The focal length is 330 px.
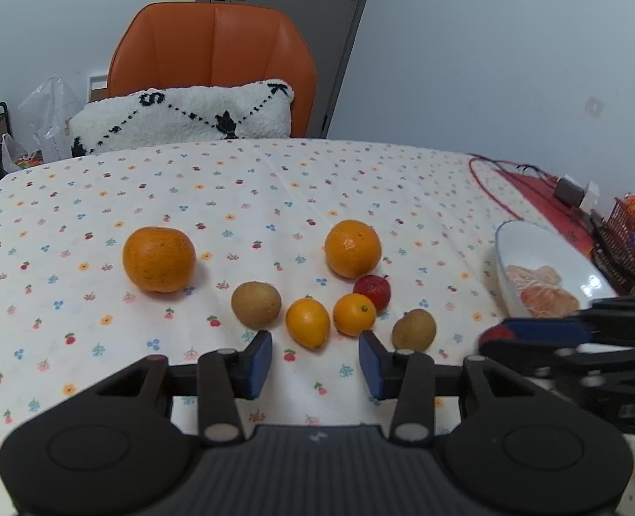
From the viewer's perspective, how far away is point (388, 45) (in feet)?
4.346

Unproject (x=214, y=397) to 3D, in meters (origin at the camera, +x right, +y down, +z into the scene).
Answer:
(-0.026, 0.035, 0.073)

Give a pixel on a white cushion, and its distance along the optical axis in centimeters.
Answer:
(182,116), 53.4 centimeters

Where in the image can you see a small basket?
(626, 240)

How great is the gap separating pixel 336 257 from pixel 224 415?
15.5cm

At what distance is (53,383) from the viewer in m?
0.117

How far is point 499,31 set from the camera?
0.803 metres

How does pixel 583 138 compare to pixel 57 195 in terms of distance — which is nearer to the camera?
pixel 57 195

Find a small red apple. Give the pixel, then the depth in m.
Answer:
(372, 290), 0.200 m

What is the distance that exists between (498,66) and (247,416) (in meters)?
1.232

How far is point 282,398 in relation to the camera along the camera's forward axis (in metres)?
0.153

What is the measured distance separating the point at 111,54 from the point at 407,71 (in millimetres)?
1414

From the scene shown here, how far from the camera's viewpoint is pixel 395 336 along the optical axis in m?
0.185

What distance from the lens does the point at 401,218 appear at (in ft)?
0.997

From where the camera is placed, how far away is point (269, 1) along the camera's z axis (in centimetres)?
123.5

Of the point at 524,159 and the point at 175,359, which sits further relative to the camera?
the point at 524,159

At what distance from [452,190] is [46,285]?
434 millimetres

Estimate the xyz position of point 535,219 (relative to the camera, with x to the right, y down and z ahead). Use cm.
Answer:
(33.1, -6.0, 40.9)

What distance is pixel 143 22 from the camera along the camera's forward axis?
47.1 cm

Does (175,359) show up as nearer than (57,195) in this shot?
Yes

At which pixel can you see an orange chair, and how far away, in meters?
(212,66), 0.635 meters
